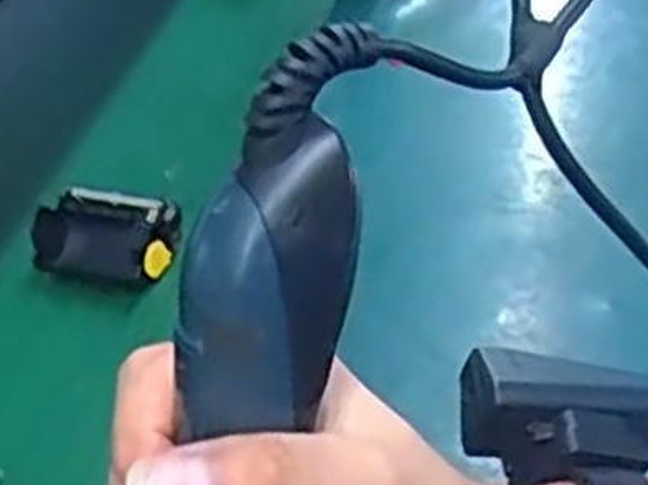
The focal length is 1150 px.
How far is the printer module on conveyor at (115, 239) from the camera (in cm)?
63.8
